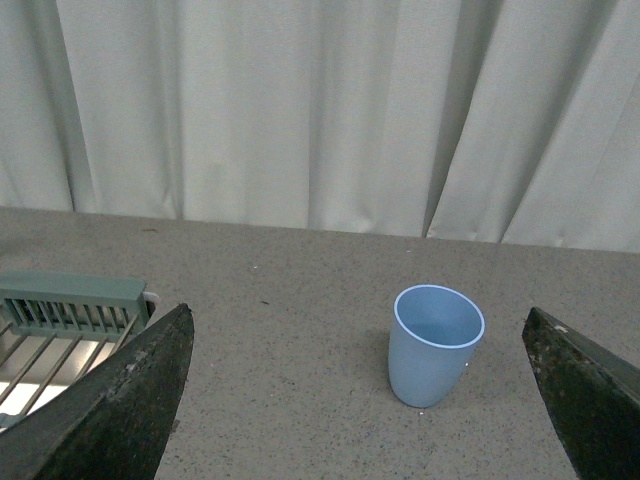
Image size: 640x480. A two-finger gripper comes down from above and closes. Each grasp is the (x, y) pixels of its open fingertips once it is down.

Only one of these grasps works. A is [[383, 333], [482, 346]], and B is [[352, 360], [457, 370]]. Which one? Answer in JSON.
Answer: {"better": "A", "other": "finger_hits_object"}

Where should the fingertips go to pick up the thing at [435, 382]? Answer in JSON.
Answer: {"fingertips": [[385, 320], [482, 354]]}

